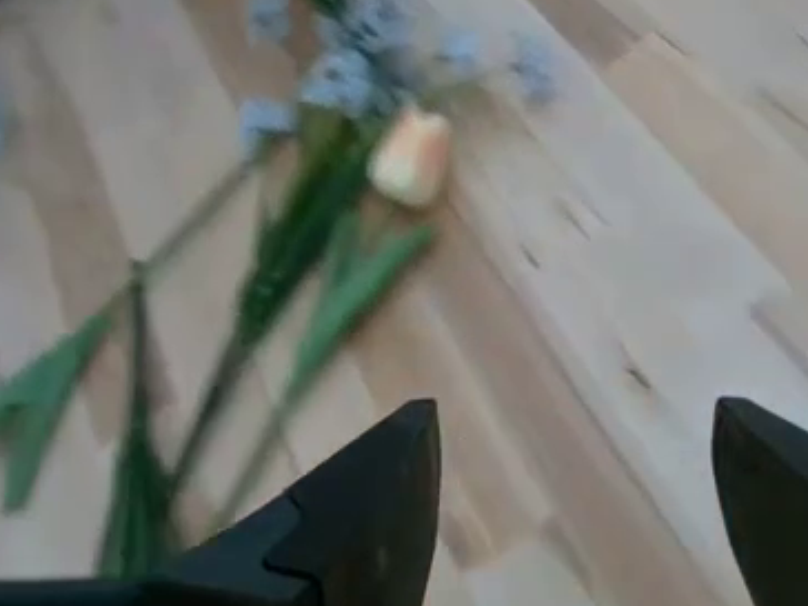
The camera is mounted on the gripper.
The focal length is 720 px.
- the peach tulip bud at (409,158) est. width: 33 millimeters.
- estimated depth of the peach tulip bud at (409,158): 337 millimeters.
